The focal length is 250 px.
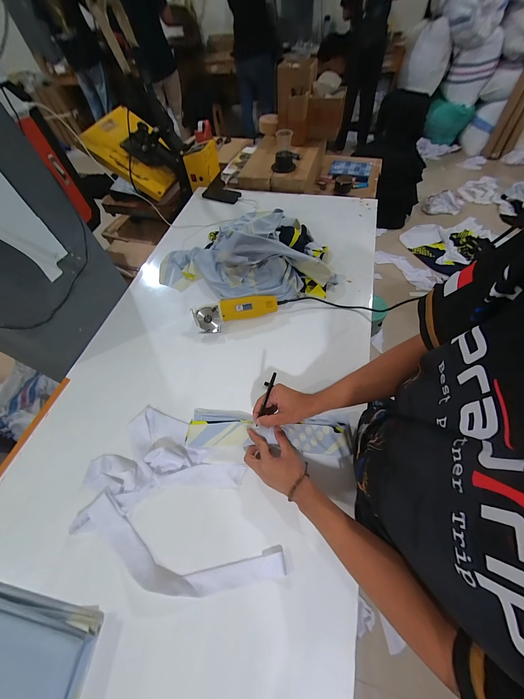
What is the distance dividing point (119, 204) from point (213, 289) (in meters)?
0.960

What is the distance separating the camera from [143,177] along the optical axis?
3.812 ft

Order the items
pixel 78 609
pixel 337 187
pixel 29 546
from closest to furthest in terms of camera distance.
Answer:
pixel 78 609
pixel 29 546
pixel 337 187

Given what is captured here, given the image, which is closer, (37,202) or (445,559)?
(445,559)

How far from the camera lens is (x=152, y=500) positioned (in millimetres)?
509

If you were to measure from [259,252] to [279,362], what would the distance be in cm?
32.6

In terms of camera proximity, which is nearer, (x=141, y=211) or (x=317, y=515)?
(x=317, y=515)

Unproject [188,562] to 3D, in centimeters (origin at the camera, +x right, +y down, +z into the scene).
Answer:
(-13.4, 39.0, 46.0)

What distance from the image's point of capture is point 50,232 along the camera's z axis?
0.579 meters

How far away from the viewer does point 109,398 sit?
646mm

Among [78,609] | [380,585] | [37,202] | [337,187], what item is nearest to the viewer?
[380,585]

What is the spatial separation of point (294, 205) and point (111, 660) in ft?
4.281

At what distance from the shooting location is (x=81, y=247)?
65.5cm

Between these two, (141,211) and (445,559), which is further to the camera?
(141,211)

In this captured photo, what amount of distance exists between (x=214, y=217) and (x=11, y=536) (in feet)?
3.616

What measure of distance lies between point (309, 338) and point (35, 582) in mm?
746

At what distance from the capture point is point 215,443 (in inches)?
21.33

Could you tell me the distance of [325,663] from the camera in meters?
0.395

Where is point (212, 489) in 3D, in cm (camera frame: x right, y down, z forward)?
(-10.3, 29.1, 52.4)

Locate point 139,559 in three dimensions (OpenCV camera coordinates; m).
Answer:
(-0.225, 0.385, 0.460)

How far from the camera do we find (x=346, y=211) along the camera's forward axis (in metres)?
0.974

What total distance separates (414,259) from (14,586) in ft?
7.828

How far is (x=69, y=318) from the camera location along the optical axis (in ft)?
2.202
